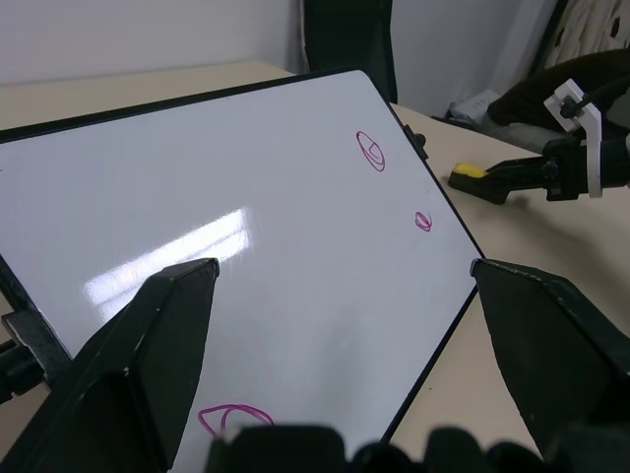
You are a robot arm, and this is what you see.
point (380, 357) observed depth: 20.8cm
point (14, 173) z-depth: 12.9cm
viewer distance to point (171, 457): 7.1cm
measured depth of point (21, 271): 12.1cm
camera range to point (347, 280): 21.4cm
closer one (point (112, 352), point (276, 355)): point (112, 352)
